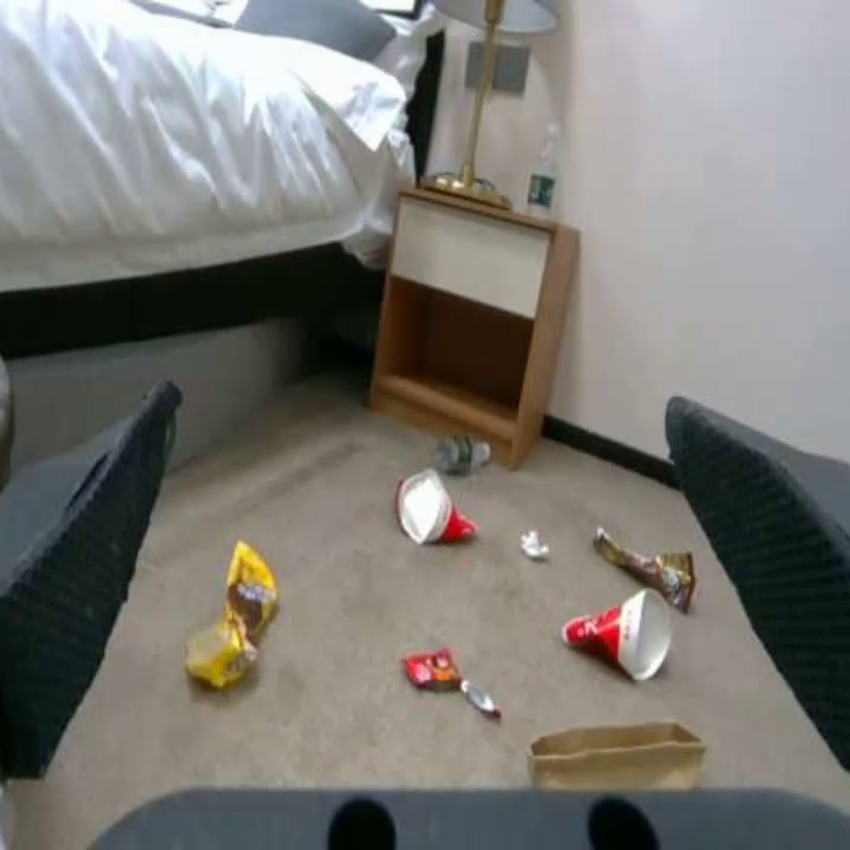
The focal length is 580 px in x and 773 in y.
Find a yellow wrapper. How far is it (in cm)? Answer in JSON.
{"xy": [220, 651], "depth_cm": 61.2}
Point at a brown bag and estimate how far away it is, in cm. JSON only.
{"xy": [645, 757], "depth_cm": 58.5}
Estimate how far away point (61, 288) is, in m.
0.74
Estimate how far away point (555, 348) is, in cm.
145.6
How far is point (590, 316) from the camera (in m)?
1.46
